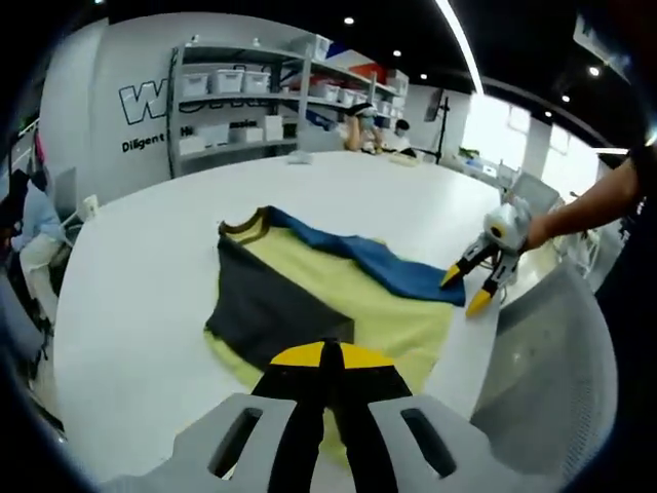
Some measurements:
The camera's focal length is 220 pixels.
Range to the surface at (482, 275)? ~15.5in
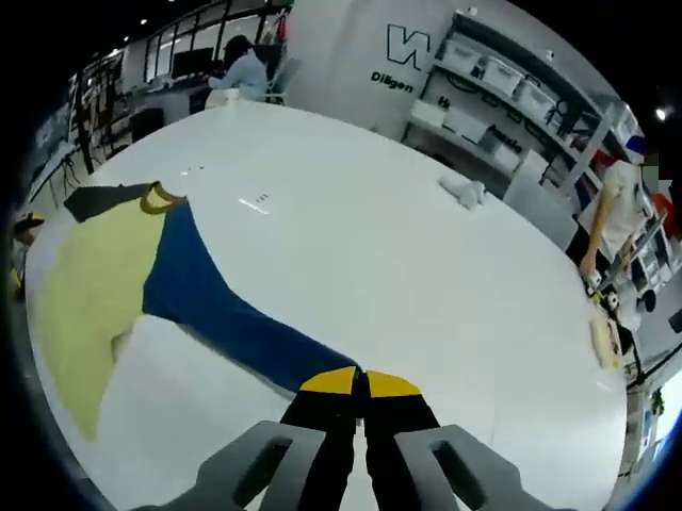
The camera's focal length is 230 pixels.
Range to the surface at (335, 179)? ~18.0in
